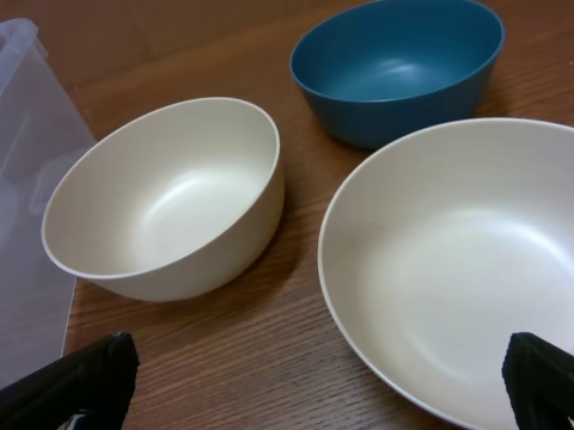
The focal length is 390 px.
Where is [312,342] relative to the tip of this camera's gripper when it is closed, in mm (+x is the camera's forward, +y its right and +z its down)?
(136, 9, 41)

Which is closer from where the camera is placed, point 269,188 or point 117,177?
point 269,188

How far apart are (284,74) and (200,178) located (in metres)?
0.183

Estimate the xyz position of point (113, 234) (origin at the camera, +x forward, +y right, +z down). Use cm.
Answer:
(31.0, -13.4, 1.5)

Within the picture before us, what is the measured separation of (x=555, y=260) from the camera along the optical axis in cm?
21.7

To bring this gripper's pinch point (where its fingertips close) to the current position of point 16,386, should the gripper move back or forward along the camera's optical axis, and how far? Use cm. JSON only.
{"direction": "back", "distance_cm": 2.3}

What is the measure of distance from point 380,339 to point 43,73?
1.131ft

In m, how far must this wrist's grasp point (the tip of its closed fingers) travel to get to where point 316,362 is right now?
0.137

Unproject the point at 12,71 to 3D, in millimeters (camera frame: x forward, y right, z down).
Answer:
(285, -192, -102)

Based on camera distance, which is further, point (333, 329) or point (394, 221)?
point (394, 221)

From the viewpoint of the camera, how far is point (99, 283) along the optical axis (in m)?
0.226

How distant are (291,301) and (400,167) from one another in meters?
0.111

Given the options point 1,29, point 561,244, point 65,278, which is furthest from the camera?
point 1,29

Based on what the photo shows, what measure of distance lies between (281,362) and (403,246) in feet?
0.353

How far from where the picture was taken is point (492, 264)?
22.8 cm

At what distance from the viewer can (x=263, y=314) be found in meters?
0.252

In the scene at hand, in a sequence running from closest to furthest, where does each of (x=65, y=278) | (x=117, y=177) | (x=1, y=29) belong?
1. (x=65, y=278)
2. (x=117, y=177)
3. (x=1, y=29)

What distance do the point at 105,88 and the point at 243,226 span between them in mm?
430

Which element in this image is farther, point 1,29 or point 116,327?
point 1,29

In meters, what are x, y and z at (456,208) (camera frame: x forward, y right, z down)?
(0.254, 0.115, -0.004)

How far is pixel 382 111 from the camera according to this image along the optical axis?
0.882ft

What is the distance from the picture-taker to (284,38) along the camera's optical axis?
510mm

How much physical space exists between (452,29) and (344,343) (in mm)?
288

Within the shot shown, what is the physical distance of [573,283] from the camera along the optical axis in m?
0.206

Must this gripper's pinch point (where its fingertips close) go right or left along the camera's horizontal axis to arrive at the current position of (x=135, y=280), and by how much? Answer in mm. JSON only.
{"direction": "left", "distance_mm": 89}

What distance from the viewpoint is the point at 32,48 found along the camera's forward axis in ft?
1.067

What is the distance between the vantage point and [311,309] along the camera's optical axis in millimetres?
245
